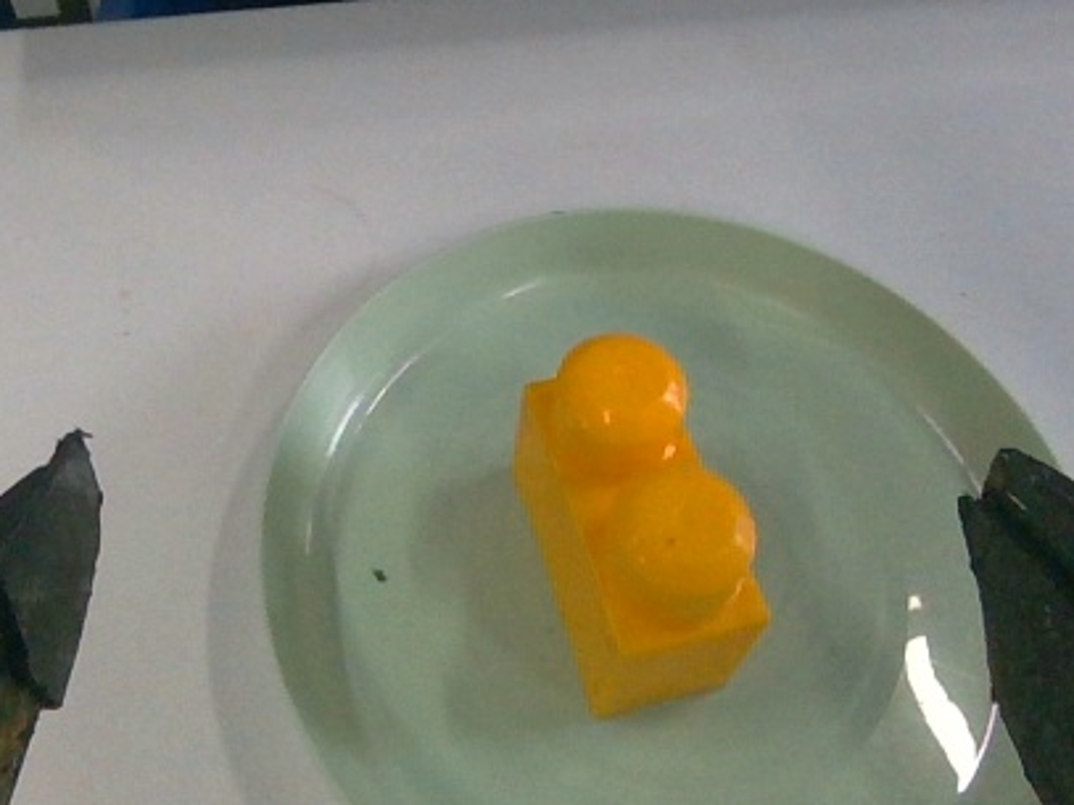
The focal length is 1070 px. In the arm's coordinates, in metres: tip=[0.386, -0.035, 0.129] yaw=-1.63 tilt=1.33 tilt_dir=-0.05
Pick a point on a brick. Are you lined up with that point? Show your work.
Brick: at (642, 537)
Going straight down, the gripper lands: below the picture
Gap right in the picture ≈ 0.027 m
Gap up in the picture ≈ 0.047 m
Picture right, in the arm's axes = (cos(yaw), sin(yaw)) = (cos(-1.63), sin(-1.63)) = (-0.059, -0.998)
Picture up, in the arm's axes = (-sin(yaw), cos(yaw)) = (0.998, -0.059)
Move = gap right * picture right + gap up * picture up = 0.027 * (-0.059, -0.998) + 0.047 * (0.998, -0.059) = (0.045, -0.030) m
New position = tip + move = (0.386, -0.035) + (0.045, -0.030) = (0.431, -0.065) m
Length of the move = sqrt(0.045^2 + (-0.030)^2) = 0.054 m
Lined up (within 0.02 m)? 0.054 >= 0.02, so no
